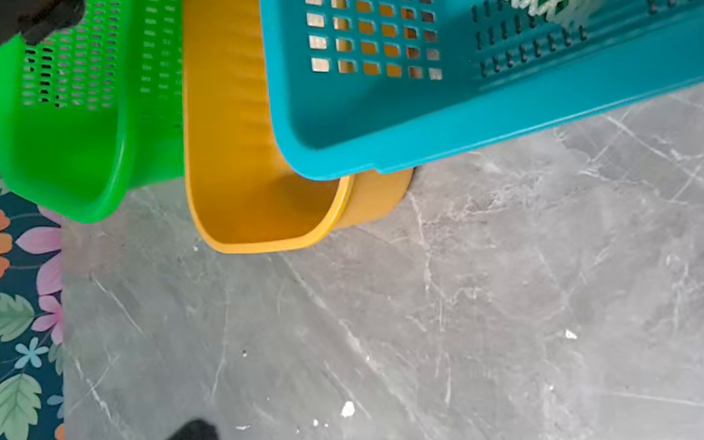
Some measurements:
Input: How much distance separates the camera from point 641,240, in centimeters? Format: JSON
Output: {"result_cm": 24.3}
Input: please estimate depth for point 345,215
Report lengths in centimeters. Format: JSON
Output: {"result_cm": 31.9}
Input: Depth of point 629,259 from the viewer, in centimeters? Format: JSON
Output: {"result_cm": 24.8}
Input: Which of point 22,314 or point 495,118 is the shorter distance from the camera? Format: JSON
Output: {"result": "point 495,118"}
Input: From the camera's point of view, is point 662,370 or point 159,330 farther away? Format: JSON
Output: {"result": "point 159,330"}
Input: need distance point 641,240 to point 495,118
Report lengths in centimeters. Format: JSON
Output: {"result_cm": 11.8}
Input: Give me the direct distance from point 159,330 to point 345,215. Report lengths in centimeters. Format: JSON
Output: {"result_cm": 34.0}
